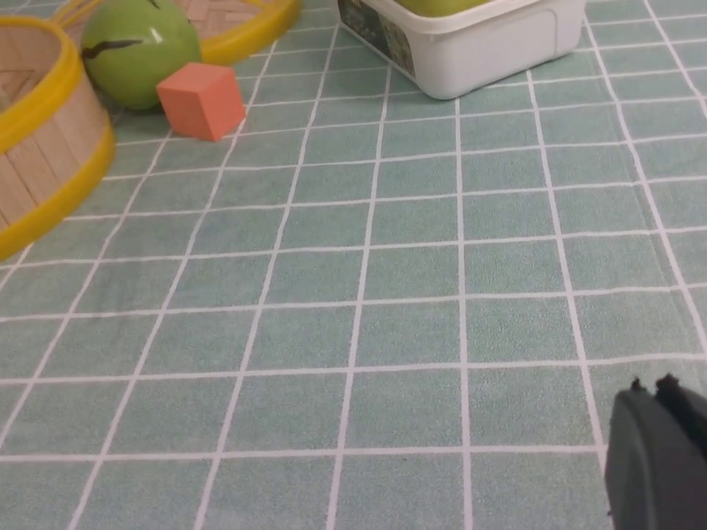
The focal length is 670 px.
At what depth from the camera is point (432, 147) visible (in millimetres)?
397

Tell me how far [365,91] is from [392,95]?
0.021m

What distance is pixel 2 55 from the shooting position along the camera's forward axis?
1.630 feet

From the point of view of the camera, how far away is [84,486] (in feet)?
0.850

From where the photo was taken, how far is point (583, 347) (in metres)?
0.267

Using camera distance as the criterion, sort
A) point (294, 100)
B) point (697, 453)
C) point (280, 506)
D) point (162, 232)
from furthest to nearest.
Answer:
point (294, 100) → point (162, 232) → point (280, 506) → point (697, 453)

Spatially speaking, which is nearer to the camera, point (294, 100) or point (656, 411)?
point (656, 411)

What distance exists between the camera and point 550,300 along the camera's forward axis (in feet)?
0.950

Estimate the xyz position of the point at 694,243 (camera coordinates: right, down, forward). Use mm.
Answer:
(157, -10, 301)

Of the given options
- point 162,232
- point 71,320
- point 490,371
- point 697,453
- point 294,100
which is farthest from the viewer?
point 294,100

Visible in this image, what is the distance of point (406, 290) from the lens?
0.309 meters

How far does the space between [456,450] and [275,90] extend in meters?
0.324

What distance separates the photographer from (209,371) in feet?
0.959

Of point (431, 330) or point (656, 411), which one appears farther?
point (431, 330)

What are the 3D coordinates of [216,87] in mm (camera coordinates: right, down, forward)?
(-86, -113, 433)

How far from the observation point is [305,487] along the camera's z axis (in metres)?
0.242

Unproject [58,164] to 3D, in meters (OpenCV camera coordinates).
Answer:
(-0.168, -0.057, 0.394)

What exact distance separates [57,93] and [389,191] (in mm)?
195

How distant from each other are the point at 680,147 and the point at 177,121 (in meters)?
0.309

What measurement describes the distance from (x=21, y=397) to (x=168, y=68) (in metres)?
0.240

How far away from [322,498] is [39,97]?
276mm

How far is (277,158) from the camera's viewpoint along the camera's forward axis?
1.364 ft

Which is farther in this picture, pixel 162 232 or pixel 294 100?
pixel 294 100
